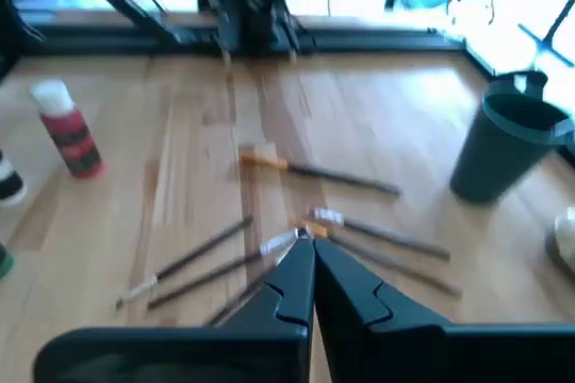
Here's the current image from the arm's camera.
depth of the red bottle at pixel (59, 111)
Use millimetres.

307mm

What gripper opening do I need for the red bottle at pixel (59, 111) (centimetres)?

3.3cm

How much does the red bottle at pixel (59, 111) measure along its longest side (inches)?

4.0in

